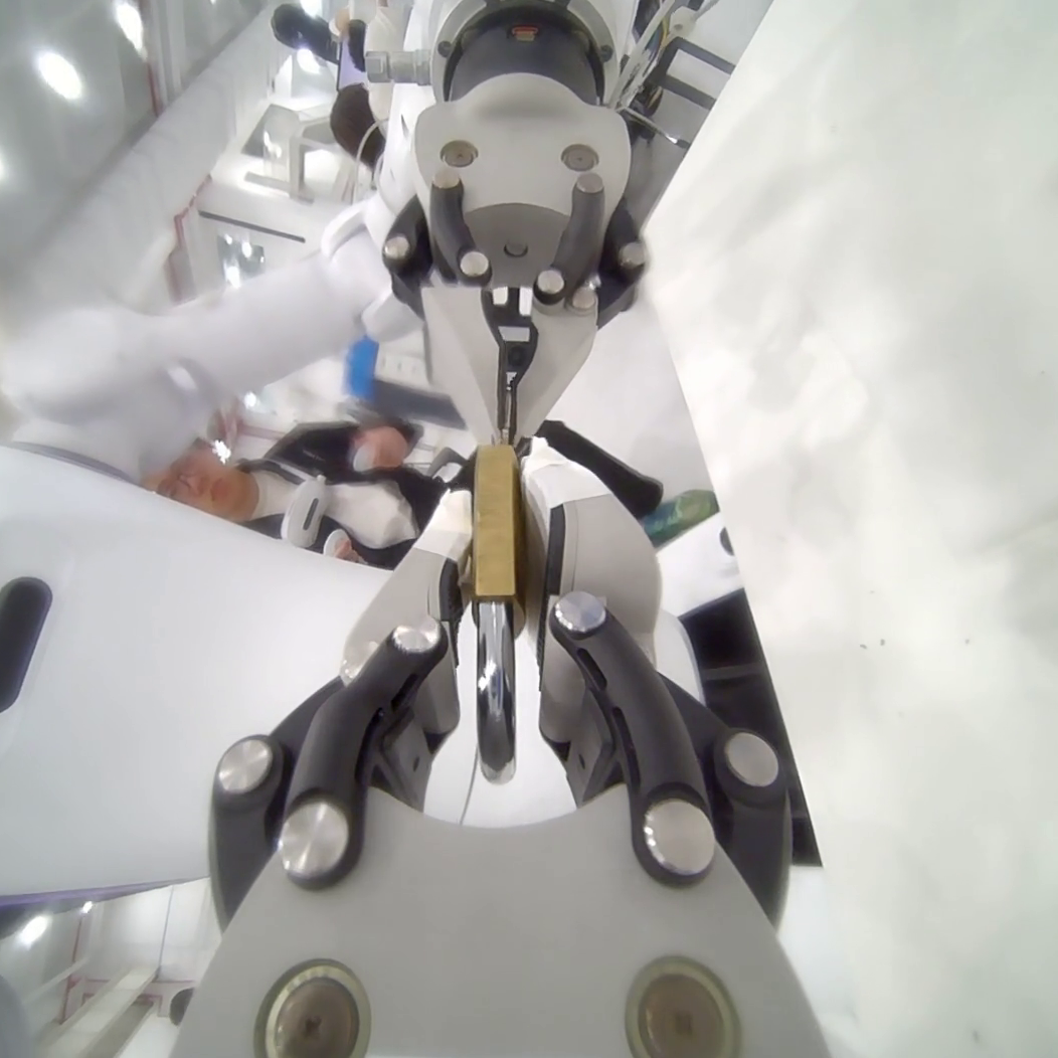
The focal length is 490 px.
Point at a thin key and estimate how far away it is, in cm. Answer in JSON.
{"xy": [509, 406], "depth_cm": 14.2}
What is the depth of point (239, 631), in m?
0.298
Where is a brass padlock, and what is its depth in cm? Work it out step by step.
Pixel: (494, 524)
Edge pixels: (473, 522), (522, 522)
Span in pixels = 522 - 473 = 49 px
Physical span ≈ 1.1 cm
Depth = focal length · physical span / span in pixels = 490 · 1.1 / 49 = 11.0 cm
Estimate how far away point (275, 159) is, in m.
4.439
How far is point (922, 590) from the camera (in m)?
0.207
